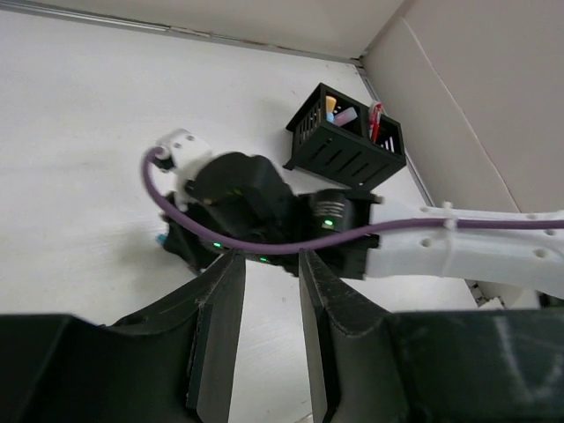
1. Let me know whether the surface at (542, 281) is farther from the camera than 430 mm. Format: JSON
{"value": false}
2. Tell me how far into the scene the surface at (67, 272) sits, measured from the camera. [mm] Format: JSON
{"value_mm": 409}
3. Quick one: depth of the surface at (459, 57)? [mm] Format: JSON
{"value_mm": 783}
4. i need the depth for the surface at (325, 53)
[mm] Format: JSON
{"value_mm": 919}
5. Find the depth of the surface at (157, 85). [mm] Format: JSON
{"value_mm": 591}
